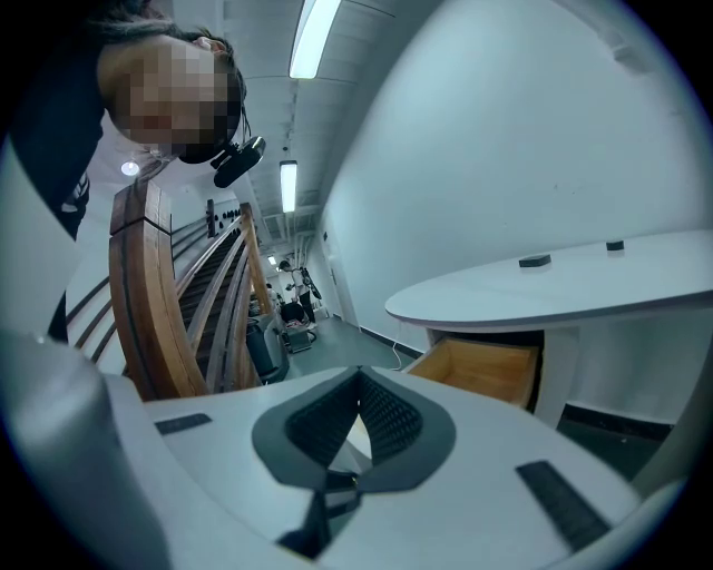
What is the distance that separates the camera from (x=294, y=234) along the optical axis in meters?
3.985

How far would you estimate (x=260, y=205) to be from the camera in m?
2.731

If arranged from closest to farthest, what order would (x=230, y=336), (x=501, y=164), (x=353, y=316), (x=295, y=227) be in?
(x=501, y=164)
(x=230, y=336)
(x=353, y=316)
(x=295, y=227)

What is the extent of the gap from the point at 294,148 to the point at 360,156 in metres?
0.992

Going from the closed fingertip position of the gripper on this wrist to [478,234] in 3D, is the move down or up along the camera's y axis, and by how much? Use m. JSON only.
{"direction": "up", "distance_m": 0.287}

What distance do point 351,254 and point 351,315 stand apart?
119.7cm

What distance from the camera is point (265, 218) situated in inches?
115.53

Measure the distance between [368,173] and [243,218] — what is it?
1.762m

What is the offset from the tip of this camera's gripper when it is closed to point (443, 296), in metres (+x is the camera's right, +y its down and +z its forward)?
(0.175, -0.026, 0.221)

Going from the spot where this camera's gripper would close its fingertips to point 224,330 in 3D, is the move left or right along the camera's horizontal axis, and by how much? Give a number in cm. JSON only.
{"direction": "left", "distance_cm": 77.8}

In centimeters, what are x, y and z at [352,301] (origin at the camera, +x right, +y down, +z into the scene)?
(-15.3, 28.2, 267.0)

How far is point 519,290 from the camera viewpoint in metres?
0.214

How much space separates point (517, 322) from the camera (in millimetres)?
141

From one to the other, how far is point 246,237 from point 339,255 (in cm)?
141.4

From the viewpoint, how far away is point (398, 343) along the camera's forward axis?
5.467ft

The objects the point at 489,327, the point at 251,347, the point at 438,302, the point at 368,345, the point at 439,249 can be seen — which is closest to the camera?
the point at 489,327

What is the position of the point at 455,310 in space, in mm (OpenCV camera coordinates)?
(137, 39, 229)

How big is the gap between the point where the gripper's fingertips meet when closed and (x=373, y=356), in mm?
1845

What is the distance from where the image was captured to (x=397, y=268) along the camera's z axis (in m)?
1.392

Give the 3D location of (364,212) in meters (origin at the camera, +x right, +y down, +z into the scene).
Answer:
(0.026, -0.720, 1.624)

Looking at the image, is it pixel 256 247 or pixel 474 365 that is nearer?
pixel 474 365

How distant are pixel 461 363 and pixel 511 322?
289mm

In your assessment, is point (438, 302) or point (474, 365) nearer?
point (438, 302)

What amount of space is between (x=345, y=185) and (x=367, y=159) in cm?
56.1

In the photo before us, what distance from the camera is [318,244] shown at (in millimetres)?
3846

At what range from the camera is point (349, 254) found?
2.296m

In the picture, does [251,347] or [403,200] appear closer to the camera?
[403,200]
